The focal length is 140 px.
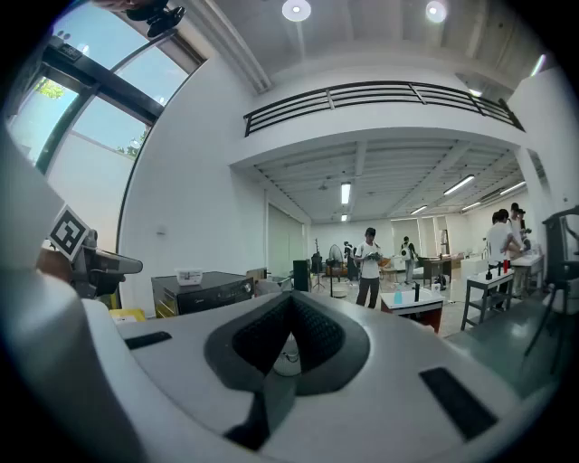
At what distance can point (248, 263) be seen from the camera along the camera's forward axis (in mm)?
2261

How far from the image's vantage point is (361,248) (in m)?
2.330

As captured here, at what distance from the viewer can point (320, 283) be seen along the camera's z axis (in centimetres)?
454.2

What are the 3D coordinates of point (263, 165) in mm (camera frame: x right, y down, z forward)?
(-528, -1173, 2438)

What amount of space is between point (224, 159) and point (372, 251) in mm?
2889

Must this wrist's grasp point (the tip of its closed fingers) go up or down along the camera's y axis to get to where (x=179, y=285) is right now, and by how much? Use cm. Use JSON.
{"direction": "down", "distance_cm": 28.4}

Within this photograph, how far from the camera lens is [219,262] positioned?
66.12 inches

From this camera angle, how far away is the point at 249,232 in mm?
2375

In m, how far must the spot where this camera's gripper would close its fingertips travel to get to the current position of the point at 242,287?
0.909

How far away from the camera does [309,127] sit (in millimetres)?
1532

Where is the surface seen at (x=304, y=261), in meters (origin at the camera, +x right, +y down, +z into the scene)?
(0.350, 0.952, 3.613)

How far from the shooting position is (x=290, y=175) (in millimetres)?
2844

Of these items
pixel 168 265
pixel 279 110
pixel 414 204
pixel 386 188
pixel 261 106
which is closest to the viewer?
pixel 168 265

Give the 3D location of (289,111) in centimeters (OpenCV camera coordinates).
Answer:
(-2.6, -195.3, 191.1)

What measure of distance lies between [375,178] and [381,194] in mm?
1017

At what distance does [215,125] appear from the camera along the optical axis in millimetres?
1624

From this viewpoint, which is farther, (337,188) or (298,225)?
(298,225)

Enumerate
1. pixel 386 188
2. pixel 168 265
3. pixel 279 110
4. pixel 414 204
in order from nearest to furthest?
1. pixel 168 265
2. pixel 279 110
3. pixel 386 188
4. pixel 414 204

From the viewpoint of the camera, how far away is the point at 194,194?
1384mm

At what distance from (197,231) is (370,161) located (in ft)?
9.645

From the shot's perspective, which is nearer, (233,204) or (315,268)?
(233,204)

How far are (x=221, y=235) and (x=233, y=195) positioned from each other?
679 millimetres

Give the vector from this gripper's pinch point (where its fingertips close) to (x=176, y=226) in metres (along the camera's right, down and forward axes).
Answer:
(-1.185, -0.054, 1.068)

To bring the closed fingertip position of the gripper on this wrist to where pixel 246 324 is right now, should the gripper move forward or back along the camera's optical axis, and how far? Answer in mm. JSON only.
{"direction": "back", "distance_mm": 51}

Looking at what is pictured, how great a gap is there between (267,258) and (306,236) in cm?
280.8

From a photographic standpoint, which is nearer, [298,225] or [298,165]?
[298,165]

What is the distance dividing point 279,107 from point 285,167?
118.6 centimetres
